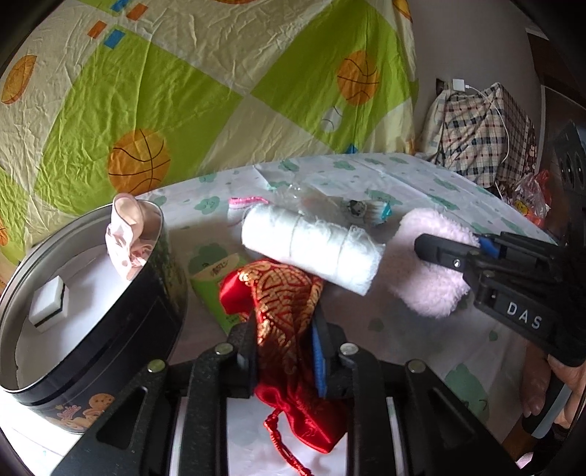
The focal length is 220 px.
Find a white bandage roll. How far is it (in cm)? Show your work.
Pixel: (344, 256)
Opposite edges: (246, 215), (377, 268)
Size in pixels = sqrt((377 - 246)**2 + (268 - 215)**2) = 141 px
Real size ~ 7.3 cm
Distance from the camera = focal length * real size / size in pixels = 220 * 7.3 / 141 = 11.4 cm
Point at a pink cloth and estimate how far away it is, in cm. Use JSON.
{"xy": [129, 252], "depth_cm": 19.1}
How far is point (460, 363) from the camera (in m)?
0.111
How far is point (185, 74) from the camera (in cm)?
29.5
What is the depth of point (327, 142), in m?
0.517
